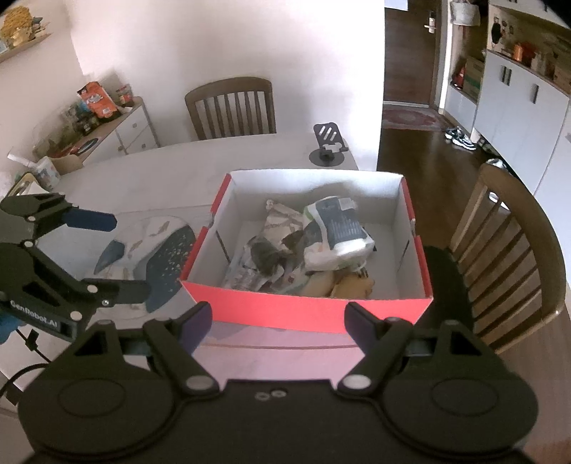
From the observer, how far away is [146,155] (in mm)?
734

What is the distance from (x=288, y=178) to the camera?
1.292 ft

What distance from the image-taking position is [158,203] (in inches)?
22.08

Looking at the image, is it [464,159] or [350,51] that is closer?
[350,51]

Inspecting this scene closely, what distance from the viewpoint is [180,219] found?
504 mm

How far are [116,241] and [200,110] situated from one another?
1.001m

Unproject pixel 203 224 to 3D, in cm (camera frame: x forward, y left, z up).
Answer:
(48.7, 13.4, 3.4)

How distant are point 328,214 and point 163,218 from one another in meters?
0.353

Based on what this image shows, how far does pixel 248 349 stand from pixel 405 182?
31.4 centimetres

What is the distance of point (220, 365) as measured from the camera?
31.4 cm

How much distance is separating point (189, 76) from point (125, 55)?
385 millimetres

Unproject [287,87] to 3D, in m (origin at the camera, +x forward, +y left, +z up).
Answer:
(1.151, -0.055, 0.759)

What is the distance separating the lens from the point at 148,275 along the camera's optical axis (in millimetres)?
417

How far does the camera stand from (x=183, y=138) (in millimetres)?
1358

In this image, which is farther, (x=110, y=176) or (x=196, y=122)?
(x=196, y=122)

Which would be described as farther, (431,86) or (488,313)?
(431,86)

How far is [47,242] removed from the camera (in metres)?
0.505

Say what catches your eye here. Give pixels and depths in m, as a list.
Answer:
- red cardboard box [303,307]: 0.274 m
- black phone stand [328,143]: 0.527 m
